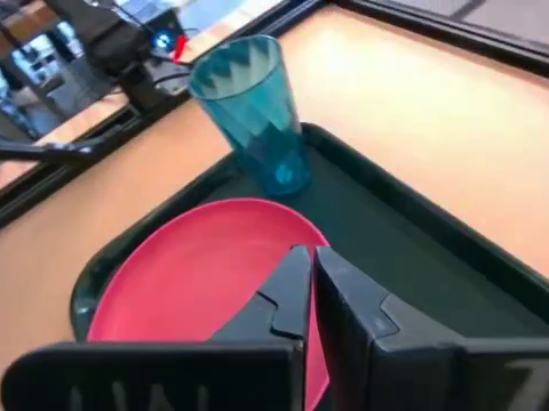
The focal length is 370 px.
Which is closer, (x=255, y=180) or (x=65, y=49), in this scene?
(x=255, y=180)

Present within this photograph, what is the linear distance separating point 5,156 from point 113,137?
146 mm

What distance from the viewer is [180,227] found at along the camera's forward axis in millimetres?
408

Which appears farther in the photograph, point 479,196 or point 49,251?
point 49,251

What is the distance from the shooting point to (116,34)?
0.516m

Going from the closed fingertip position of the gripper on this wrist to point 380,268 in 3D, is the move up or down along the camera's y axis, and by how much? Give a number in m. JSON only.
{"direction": "down", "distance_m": 0.041}

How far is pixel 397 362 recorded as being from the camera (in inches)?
2.05

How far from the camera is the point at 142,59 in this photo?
1.848 feet

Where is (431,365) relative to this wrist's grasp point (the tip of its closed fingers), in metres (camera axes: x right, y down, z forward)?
(0.005, 0.001, -0.066)

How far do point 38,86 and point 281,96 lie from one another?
2771 millimetres

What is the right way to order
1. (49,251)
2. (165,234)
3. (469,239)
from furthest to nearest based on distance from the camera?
(49,251), (165,234), (469,239)

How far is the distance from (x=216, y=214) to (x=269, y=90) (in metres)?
0.150

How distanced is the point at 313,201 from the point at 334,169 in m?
0.048

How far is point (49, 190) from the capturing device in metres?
0.583

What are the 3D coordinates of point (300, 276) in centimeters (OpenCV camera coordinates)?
(0.6, 1.6, 8.3)

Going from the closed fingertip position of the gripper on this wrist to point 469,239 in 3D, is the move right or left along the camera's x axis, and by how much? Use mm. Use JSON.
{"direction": "right", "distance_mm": 155}

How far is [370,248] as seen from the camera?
14.12 inches

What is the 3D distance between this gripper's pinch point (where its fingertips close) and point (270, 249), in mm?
268

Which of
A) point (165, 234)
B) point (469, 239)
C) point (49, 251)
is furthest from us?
point (49, 251)

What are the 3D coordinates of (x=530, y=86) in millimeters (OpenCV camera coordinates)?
(300, -140, 425)

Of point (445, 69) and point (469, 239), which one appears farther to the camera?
point (445, 69)

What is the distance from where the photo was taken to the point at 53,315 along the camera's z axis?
44.0cm

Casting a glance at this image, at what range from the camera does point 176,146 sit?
559mm

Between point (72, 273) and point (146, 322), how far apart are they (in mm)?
162

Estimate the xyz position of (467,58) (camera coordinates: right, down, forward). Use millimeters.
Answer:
(255, -194, 483)

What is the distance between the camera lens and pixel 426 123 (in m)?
0.438

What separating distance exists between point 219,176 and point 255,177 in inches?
3.05
